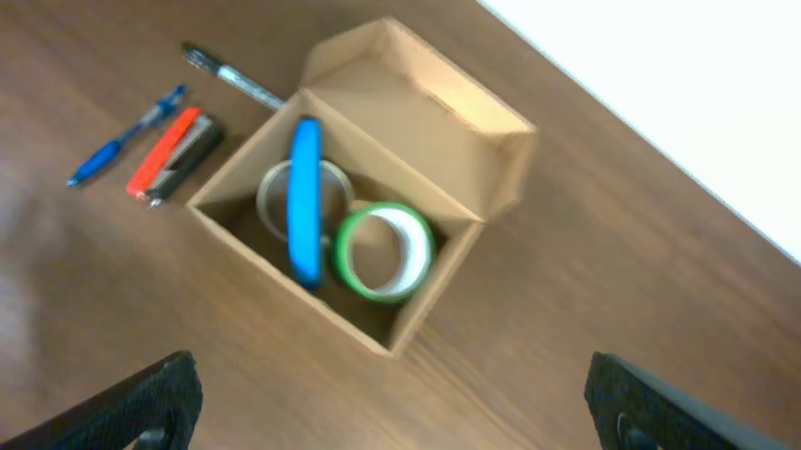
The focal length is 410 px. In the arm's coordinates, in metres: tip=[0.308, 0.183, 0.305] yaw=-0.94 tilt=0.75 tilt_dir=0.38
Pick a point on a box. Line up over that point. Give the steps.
Box: at (287, 280)
Going straight down, the gripper lands at: (324, 352)
Error right in the picture ≈ -0.035 m
Error up in the picture ≈ 0.053 m
Picture right, in the arm's axes = (cos(yaw), sin(yaw)) = (cos(-0.94), sin(-0.94)) = (0.590, -0.808)
Picture up, in the arm's axes = (-sin(yaw), cos(yaw)) = (0.808, 0.590)
Move = error right * picture right + error up * picture up = -0.035 * (0.590, -0.808) + 0.053 * (0.808, 0.590) = (0.022, 0.060) m
Target = tip + move = (0.308, 0.183) + (0.022, 0.060) = (0.330, 0.243) m
Length of the move = sqrt(0.022^2 + 0.060^2) = 0.064 m
Lined up before moving (within 0.02 m)? 0.064 >= 0.02, so no
